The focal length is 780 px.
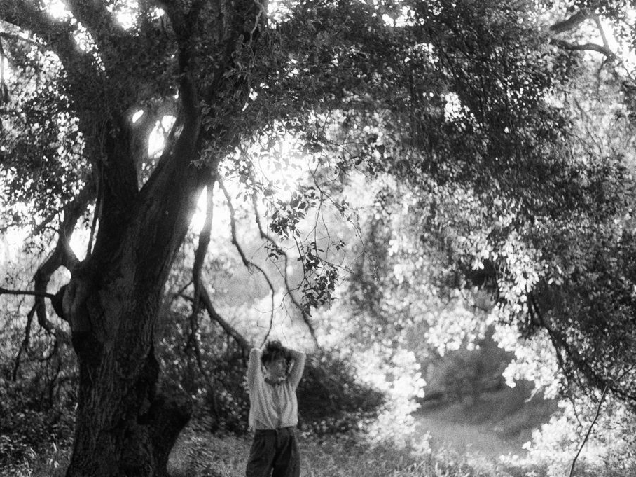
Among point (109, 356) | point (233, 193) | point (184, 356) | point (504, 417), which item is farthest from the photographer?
point (504, 417)

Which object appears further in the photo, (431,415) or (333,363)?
(431,415)

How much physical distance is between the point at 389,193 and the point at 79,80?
15.7ft

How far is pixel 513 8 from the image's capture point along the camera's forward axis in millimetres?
9001

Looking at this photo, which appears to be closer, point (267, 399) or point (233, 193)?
point (267, 399)

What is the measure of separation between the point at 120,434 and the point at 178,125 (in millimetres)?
3393

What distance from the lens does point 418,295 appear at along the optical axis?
15.7m

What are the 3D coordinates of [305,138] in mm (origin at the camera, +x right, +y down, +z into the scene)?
(-123, -951, 7413)

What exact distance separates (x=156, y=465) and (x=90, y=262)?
2263 millimetres

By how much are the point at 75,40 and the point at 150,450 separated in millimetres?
4663

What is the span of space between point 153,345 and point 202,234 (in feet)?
5.40

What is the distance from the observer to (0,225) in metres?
12.7

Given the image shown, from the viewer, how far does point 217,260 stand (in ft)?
56.9

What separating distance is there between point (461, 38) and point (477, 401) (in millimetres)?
28572

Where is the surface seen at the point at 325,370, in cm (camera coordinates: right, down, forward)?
(16, 292, 1733)

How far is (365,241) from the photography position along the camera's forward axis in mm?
15066

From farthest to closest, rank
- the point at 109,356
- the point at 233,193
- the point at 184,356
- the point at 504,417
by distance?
the point at 504,417
the point at 184,356
the point at 233,193
the point at 109,356

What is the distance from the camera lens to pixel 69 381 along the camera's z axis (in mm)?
13151

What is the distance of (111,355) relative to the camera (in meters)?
8.12

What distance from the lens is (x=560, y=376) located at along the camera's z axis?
12.7m

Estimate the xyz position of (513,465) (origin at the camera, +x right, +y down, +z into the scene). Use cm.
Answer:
(398, 463, 1597)

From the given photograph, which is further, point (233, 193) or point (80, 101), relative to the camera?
point (233, 193)

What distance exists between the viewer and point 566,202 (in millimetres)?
9149
